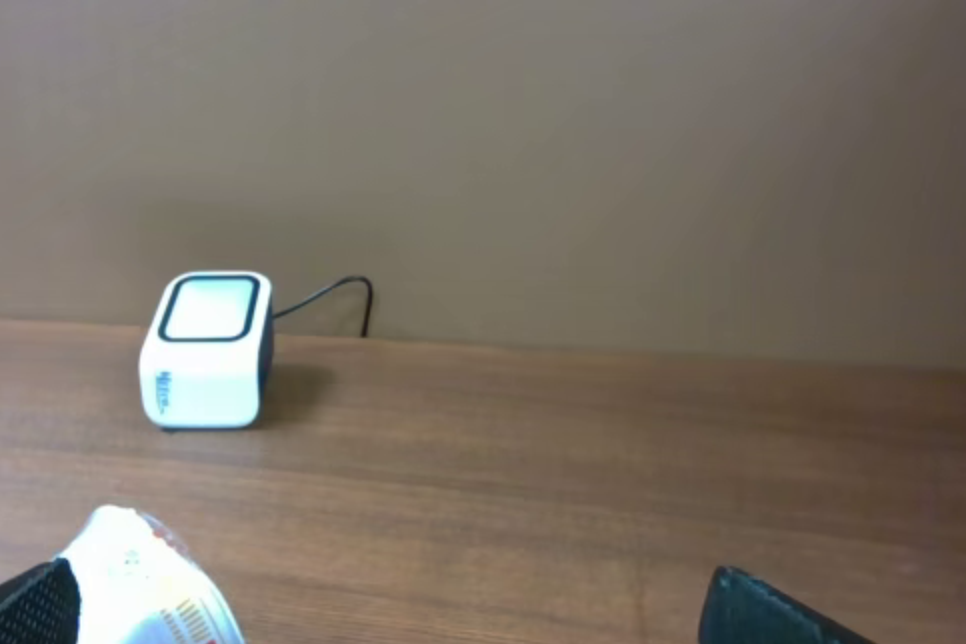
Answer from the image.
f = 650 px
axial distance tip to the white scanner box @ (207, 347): 369 mm
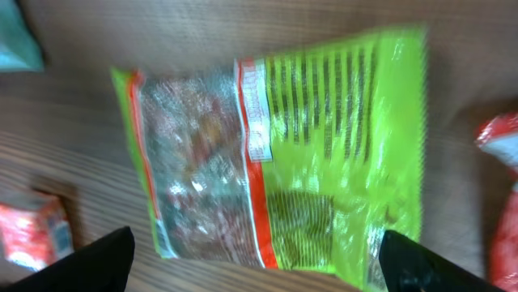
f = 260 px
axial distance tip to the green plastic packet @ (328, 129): 51 mm
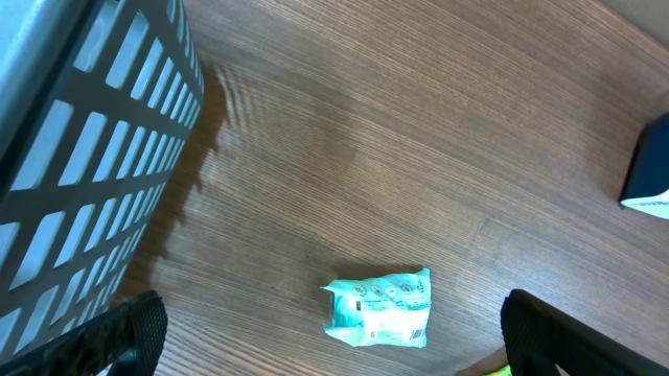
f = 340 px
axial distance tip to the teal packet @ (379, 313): 158 mm
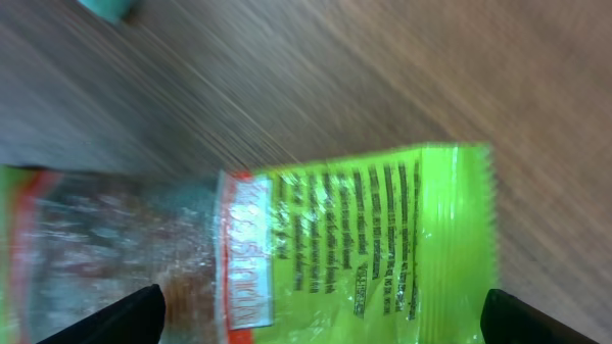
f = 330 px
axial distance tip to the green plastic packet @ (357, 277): 6 mm
